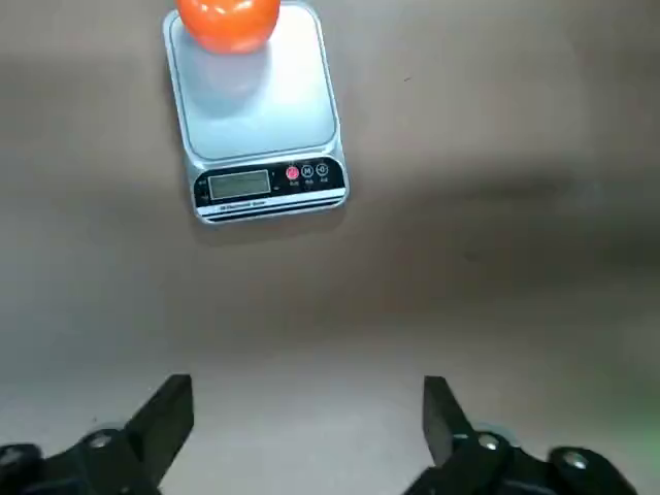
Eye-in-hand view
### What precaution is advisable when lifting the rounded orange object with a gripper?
Grip it gently and prevent rolling.

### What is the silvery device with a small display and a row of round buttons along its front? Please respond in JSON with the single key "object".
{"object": "digital scale"}

### If you stretched a string from the narrow black control strip located at (270, 188) straight to the point at (635, 121), how long would it be, in cm? Format: JSON
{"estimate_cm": 45.1}

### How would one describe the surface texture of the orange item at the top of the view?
The orange item has a smooth, glossy surface with bright reflections.

### Where along the depth axis is the point at (338, 227), counting from the camera, in cm? Format: JSON
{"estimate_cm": 40.6}

